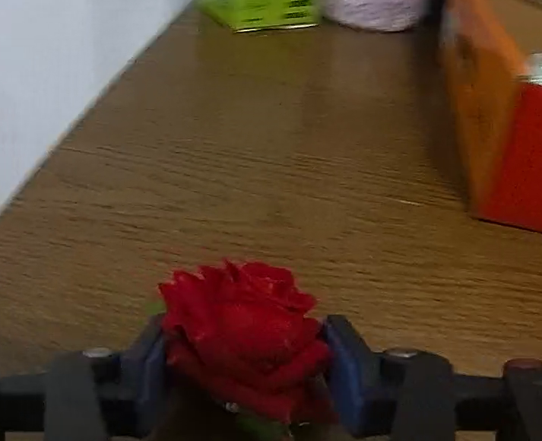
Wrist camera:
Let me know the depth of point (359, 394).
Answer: Roughly 0.103m.
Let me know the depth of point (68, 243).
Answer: Roughly 0.206m.
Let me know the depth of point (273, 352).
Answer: Roughly 0.128m.
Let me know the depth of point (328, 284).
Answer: Roughly 0.205m.
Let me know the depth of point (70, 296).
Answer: Roughly 0.186m.
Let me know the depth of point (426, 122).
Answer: Roughly 0.317m.
